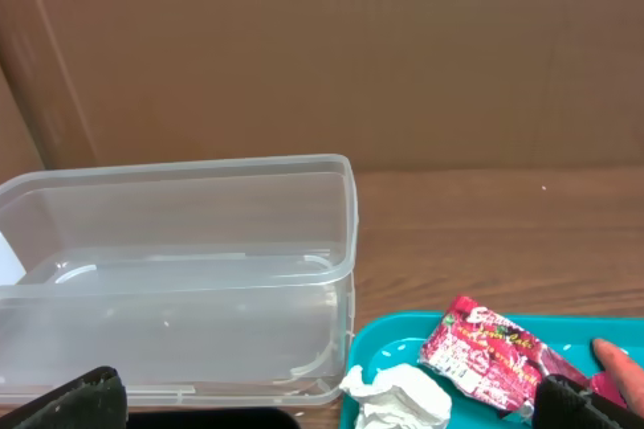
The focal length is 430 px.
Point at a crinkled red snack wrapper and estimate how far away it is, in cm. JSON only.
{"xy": [481, 350], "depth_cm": 29.2}
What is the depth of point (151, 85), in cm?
60.5
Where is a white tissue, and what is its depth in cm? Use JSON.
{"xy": [404, 403], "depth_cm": 24.5}
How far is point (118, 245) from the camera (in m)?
0.440
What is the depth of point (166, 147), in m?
0.651
